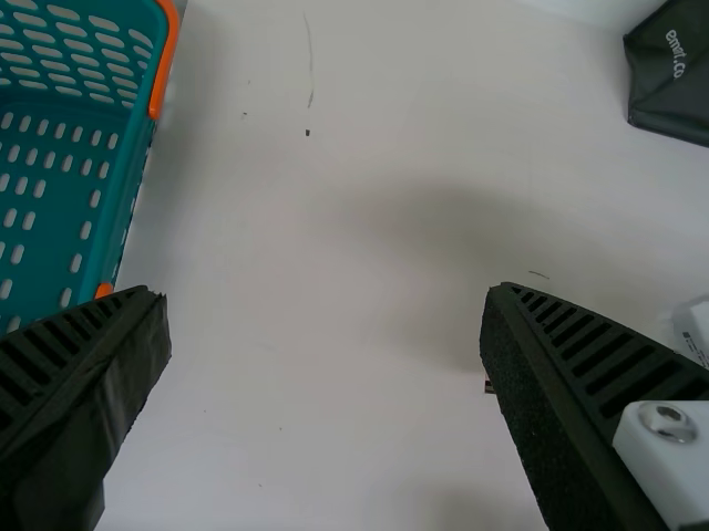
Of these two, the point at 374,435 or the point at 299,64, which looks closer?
the point at 374,435

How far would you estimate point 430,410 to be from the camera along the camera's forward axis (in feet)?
1.186

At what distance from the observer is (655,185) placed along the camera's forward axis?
47.0cm

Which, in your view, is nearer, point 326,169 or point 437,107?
point 326,169

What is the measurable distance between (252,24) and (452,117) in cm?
21.5

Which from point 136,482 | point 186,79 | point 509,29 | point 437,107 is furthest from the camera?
point 509,29

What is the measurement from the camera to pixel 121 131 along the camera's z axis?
0.486 meters

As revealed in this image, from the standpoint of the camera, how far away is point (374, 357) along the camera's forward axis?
1.187 feet

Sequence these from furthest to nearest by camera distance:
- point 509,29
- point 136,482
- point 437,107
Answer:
1. point 509,29
2. point 437,107
3. point 136,482

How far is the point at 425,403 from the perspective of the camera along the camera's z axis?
0.362m

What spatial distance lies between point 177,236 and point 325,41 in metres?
0.239

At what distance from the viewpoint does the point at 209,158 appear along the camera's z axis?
0.372 meters

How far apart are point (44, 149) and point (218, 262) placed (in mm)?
281

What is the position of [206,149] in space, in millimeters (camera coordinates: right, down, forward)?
(-128, -94, 373)

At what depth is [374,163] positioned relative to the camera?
40.4 centimetres

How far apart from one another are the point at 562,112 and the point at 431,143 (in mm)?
163

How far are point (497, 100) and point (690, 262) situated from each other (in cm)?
27.0

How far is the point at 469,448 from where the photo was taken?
0.361 metres

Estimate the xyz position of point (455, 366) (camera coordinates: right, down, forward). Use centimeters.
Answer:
(8.8, 9.4, 37.5)

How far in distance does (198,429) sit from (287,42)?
0.354 m

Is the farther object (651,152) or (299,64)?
(651,152)

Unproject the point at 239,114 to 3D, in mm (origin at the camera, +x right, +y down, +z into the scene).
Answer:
(-103, -130, 387)

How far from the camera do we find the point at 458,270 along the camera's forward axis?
396 millimetres
